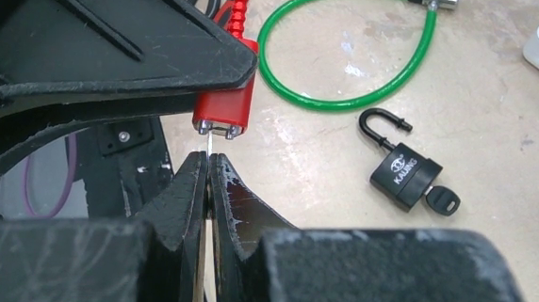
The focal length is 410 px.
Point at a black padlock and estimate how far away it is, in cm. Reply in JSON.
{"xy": [405, 174], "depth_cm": 40.7}
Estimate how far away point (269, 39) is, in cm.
55.3
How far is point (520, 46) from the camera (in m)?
0.473
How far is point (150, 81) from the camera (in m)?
0.128
